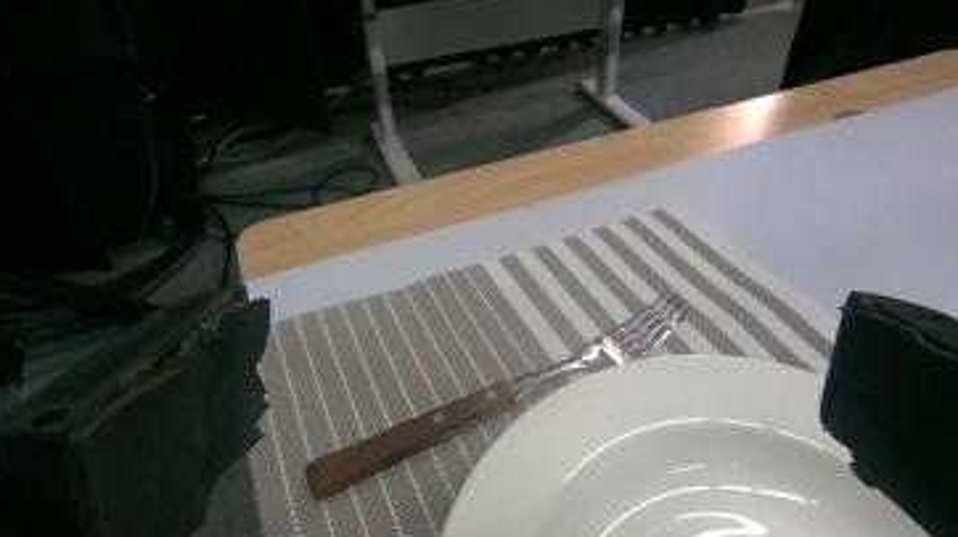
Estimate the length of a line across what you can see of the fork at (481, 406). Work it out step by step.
Physical size: about 21.6 cm
Endpoints: (310, 490), (686, 307)
Size in pixels = sqrt((686 - 310)^2 + (490 - 307)^2) = 418 px
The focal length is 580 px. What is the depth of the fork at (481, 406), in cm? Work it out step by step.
Distance from the camera = focal length * physical size / size in pixels = 580 * 21.6 / 418 = 30.0 cm
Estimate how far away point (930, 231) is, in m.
0.366
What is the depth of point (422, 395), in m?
0.284
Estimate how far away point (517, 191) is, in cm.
45.5
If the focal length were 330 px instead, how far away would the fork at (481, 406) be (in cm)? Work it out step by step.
Distance from the camera = focal length * physical size / size in pixels = 330 * 21.6 / 418 = 17.1 cm
